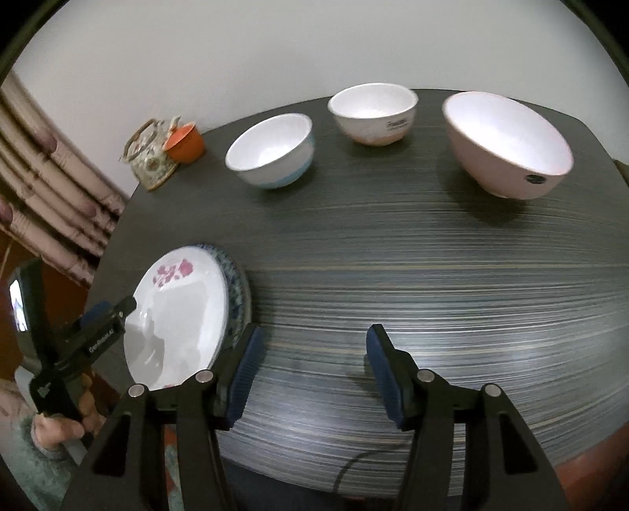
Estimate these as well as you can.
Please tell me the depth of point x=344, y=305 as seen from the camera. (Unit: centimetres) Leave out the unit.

21.2

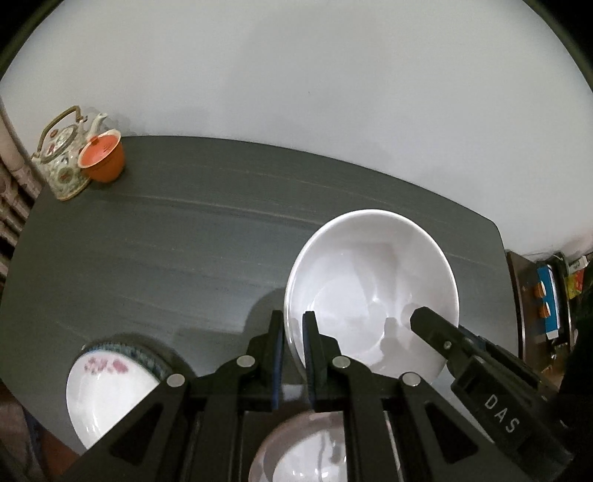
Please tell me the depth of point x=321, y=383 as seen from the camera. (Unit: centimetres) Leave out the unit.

7.0

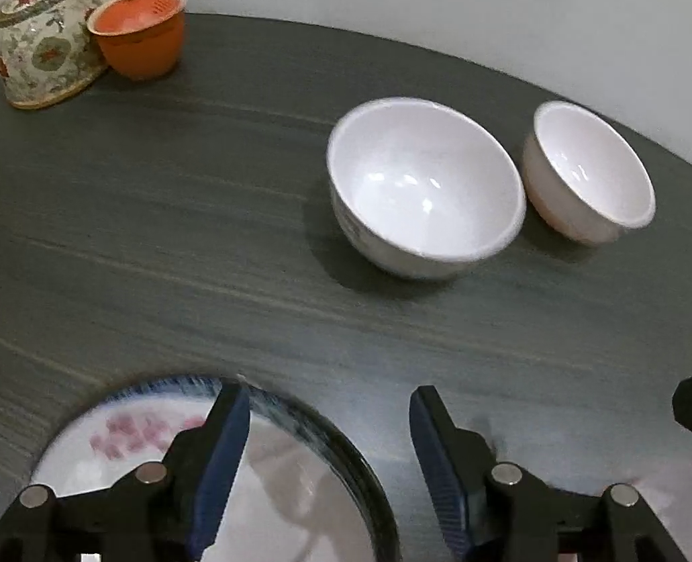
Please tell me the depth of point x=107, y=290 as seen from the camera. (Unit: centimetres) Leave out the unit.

22.4

